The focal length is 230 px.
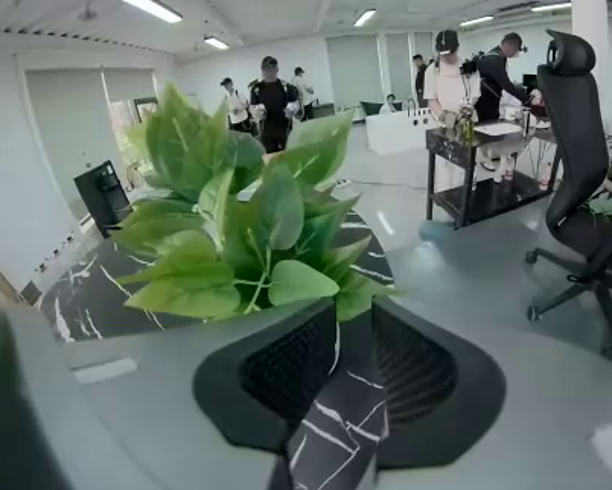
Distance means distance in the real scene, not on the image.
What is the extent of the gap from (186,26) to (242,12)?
105.8 centimetres

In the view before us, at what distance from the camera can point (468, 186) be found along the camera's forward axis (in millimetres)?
1096

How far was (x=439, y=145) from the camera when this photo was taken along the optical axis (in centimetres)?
122.0

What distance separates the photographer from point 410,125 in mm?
3223

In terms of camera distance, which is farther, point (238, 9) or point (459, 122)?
point (238, 9)

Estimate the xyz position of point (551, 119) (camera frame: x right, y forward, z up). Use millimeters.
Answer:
(799, 405, 370)

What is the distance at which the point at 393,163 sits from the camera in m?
3.062

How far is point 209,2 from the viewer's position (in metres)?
2.171

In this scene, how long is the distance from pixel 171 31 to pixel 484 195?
5.334 meters

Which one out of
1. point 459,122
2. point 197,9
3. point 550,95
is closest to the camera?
point 550,95

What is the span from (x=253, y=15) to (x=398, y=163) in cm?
386.9

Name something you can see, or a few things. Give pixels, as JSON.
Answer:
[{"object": "plant", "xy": [239, 219]}]

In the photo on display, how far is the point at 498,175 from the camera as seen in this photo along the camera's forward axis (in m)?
1.400

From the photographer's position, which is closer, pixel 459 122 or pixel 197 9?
pixel 459 122

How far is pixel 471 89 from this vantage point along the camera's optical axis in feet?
3.747

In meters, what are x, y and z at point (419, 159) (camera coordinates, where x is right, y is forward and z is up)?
(1.684, 2.976, 1.250)

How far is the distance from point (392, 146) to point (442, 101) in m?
2.359

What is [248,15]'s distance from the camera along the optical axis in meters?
2.924
